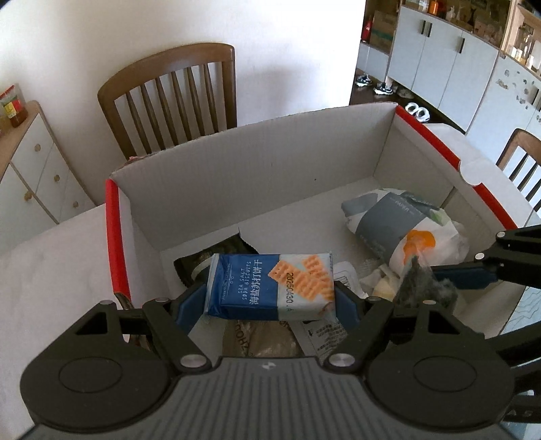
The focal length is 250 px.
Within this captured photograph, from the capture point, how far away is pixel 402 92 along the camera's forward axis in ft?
6.437

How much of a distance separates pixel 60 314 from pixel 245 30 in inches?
36.02

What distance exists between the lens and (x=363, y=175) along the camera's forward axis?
0.289 m

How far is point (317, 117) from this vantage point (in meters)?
0.194

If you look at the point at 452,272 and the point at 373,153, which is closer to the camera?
the point at 452,272

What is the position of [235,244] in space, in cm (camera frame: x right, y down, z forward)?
(-2.7, 1.6, 21.7)

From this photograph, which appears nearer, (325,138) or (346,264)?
(346,264)

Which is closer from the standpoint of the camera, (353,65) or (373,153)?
(373,153)

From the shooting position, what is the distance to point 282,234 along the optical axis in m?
0.251

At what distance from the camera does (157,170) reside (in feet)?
0.553

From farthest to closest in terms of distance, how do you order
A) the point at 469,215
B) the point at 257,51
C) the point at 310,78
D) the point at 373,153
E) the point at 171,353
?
the point at 310,78 > the point at 257,51 > the point at 373,153 > the point at 469,215 > the point at 171,353

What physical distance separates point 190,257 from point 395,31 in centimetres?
254.8

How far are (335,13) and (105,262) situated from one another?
1088 mm

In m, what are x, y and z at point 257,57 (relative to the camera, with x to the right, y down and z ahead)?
(-0.038, -0.614, 0.777)

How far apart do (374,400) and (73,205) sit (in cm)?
97.1

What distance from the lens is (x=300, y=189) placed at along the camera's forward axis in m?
0.257

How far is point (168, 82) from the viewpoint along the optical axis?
68.3cm

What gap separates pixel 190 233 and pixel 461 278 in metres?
0.229

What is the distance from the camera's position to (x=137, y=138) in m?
0.729

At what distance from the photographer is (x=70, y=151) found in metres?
0.696

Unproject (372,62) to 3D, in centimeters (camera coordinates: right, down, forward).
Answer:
(106.4, -165.9, 202.9)

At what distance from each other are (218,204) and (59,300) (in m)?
0.215

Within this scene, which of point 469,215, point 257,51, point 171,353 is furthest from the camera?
point 257,51
